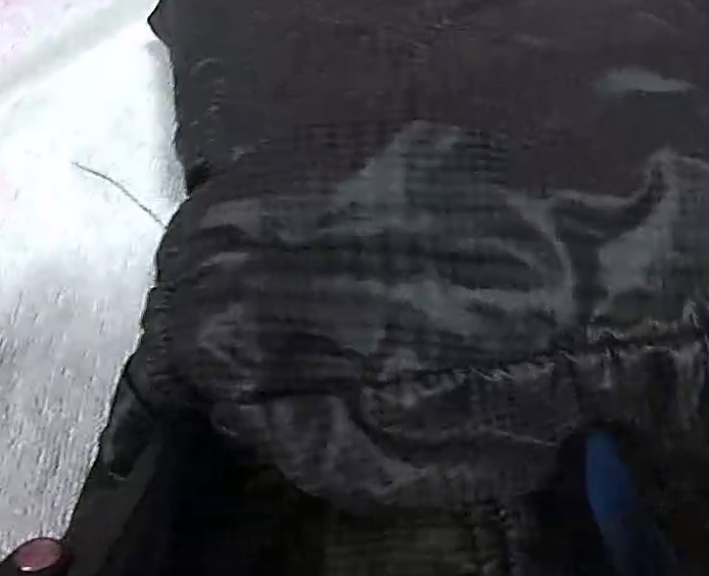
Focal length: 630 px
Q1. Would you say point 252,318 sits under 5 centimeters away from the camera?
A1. no

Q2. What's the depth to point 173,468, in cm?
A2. 10.0 centimeters

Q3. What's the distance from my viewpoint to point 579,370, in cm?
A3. 10.4 centimeters

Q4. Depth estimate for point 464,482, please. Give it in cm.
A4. 10.6 centimeters

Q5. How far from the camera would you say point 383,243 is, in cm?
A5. 11.0 centimeters

